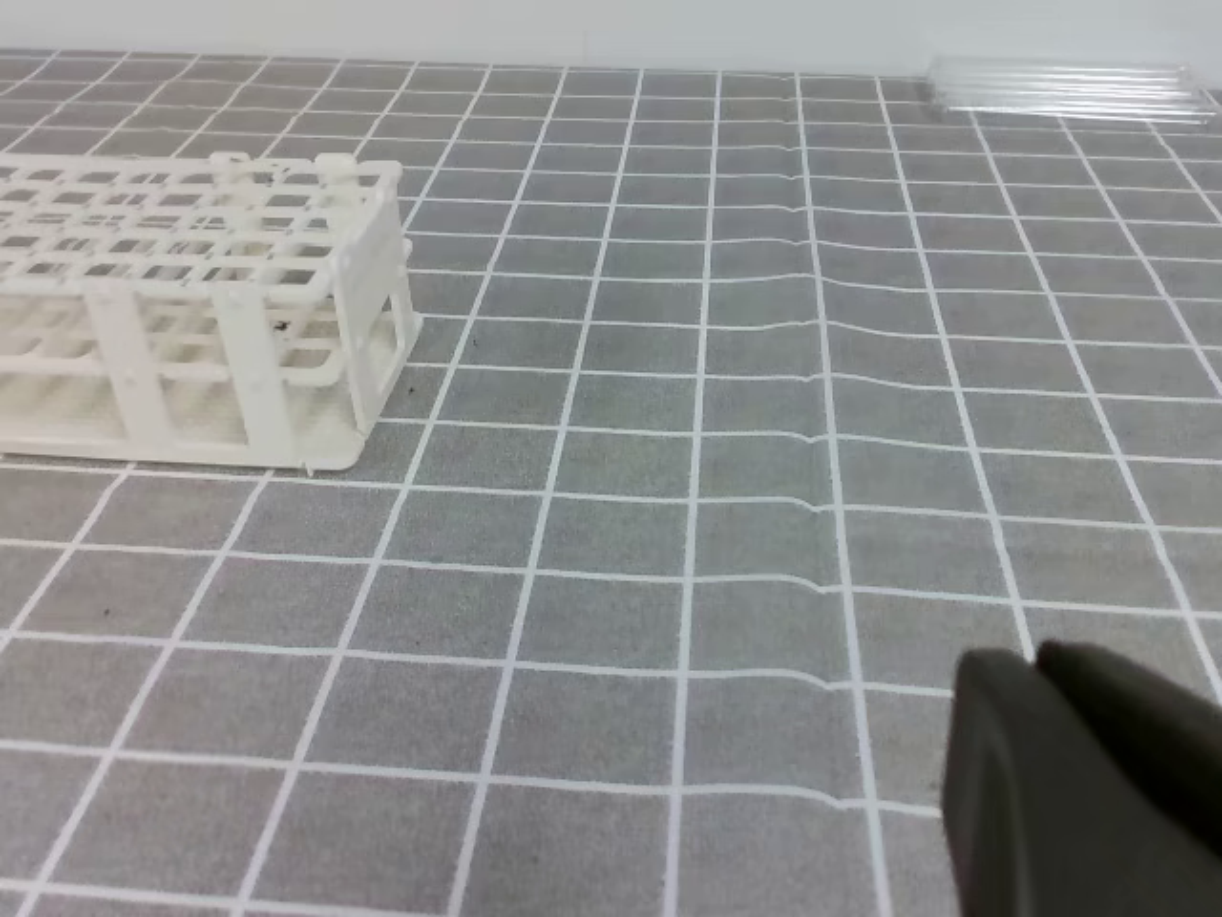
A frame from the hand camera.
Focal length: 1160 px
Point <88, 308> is 6 centimetres above the table.
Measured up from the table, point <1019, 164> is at 0 centimetres.
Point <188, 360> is 3 centimetres above the table.
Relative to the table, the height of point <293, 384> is 3 centimetres.
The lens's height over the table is 22 centimetres.
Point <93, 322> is 5 centimetres above the table.
